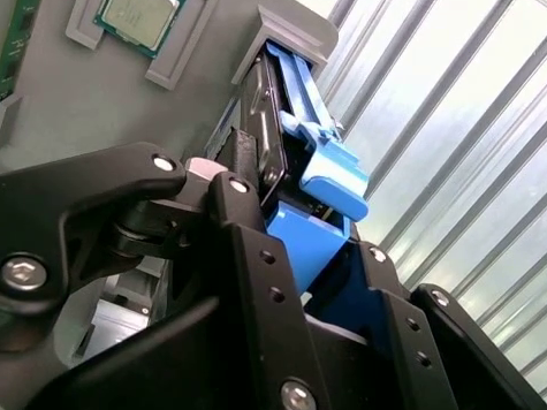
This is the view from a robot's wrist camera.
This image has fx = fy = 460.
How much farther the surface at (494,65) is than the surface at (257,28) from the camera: 45 millimetres.
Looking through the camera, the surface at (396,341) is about 88 millimetres away.
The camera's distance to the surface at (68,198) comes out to 82 millimetres.
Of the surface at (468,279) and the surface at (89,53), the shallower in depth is the surface at (89,53).
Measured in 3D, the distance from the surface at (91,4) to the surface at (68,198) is 197 millimetres.
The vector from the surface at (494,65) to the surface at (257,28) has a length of 150 millimetres.
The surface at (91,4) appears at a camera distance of 237 millimetres.
